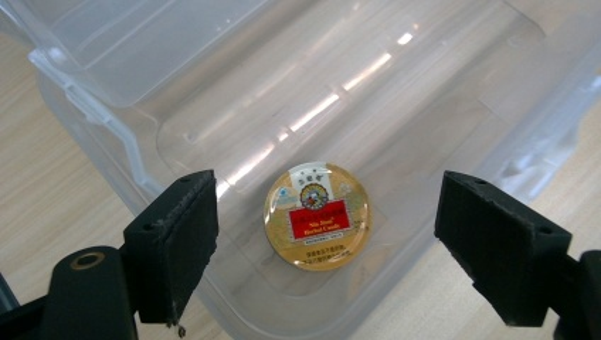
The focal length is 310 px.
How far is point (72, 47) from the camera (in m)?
0.262
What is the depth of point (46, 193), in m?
0.231
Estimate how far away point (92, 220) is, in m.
0.226
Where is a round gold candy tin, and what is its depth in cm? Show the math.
Position in the image: (318, 208)
Edges: (264, 216), (370, 216)
Size in pixels = 370 − 264 = 106 px
Actual size ≈ 6.8 cm
Depth = focal length × actual size ÷ size in pixels = 310 × 6.8 ÷ 106 = 19.9 cm
